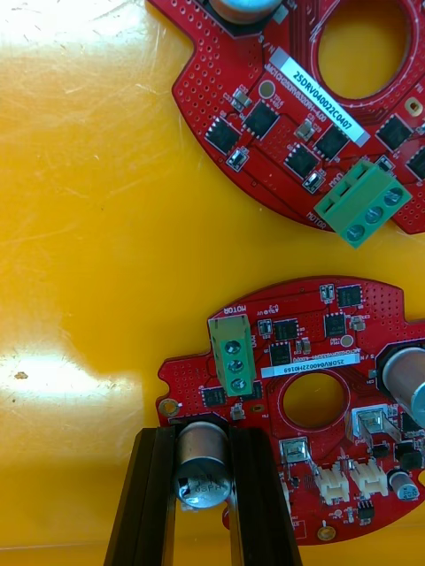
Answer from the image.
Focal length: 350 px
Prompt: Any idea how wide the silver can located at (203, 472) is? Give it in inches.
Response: Maybe 0.5 inches.

